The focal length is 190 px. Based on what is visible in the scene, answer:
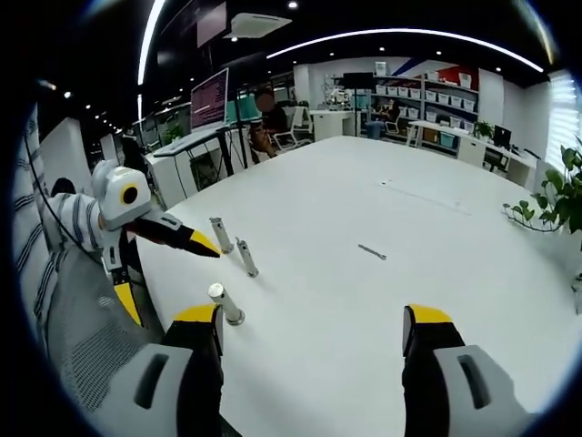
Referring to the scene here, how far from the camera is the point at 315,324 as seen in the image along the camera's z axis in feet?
0.69

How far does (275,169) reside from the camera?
0.65 meters

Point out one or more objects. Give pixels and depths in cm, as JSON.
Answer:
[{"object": "screen", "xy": [210, 99], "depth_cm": 62.0}]

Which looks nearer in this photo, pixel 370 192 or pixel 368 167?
pixel 370 192

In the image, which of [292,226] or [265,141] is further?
[265,141]

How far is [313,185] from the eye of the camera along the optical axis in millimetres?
520

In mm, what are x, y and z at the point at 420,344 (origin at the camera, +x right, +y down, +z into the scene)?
(76, 79, 90)

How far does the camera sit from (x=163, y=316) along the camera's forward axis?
21.1cm

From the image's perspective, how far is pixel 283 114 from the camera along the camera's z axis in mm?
2221

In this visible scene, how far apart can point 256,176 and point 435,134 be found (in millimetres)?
4885

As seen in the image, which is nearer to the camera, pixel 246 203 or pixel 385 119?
pixel 246 203

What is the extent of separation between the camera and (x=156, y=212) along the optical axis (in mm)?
214

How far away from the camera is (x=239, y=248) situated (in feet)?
0.80

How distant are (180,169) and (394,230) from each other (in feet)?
6.79

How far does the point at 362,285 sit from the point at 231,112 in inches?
80.65

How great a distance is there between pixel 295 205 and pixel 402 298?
30.1 centimetres

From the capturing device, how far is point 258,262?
0.991ft

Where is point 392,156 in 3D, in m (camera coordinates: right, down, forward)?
(0.371, -0.281, 0.718)
